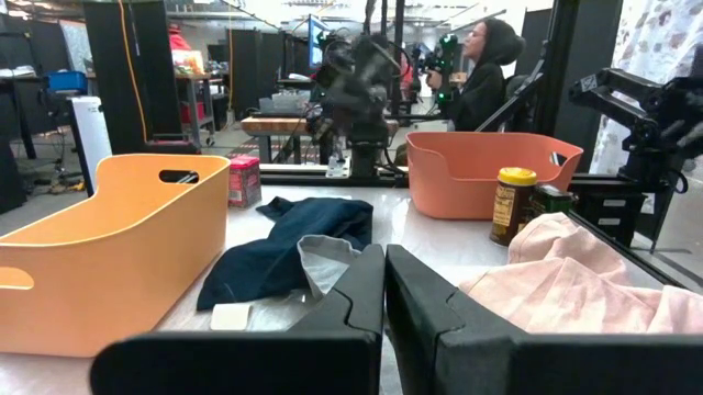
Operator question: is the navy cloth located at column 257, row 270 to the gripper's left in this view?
Yes.

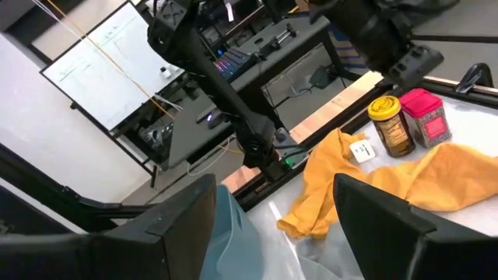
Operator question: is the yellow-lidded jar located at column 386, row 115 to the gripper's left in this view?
No.

